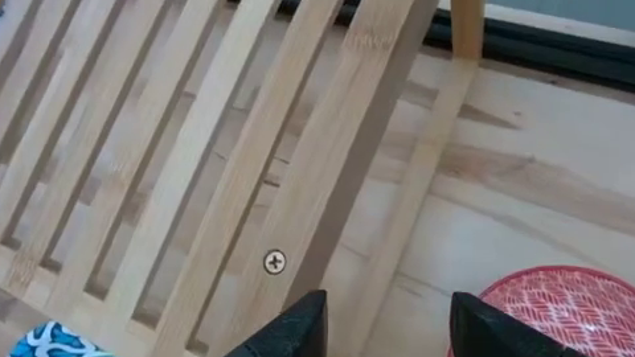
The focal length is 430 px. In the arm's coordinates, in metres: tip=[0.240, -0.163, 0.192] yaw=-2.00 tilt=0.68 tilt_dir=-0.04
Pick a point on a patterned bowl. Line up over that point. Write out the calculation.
Patterned bowl: at (578, 304)
Going straight down, the gripper lands at: (453, 335)
Offset right in the image ≈ 0.074 m
Offset up in the image ≈ 0.015 m
Image right, in the arm's axes = (cos(yaw), sin(yaw)) = (cos(-2.00), sin(-2.00)) = (-0.416, -0.909)
Image up, in the arm's axes = (-sin(yaw), cos(yaw)) = (0.909, -0.416)
Move = offset right × image right + offset up × image up = 0.074 × (-0.416, -0.909) + 0.015 × (0.909, -0.416) = (-0.017, -0.074) m
Goal = tip + move = (0.240, -0.163) + (-0.017, -0.074) = (0.223, -0.237) m
Distance to move = √((-0.017)² + (-0.074)²) = 0.076 m
Lined up before the move (within 0.02 m)? 0.076 ≥ 0.02, so no
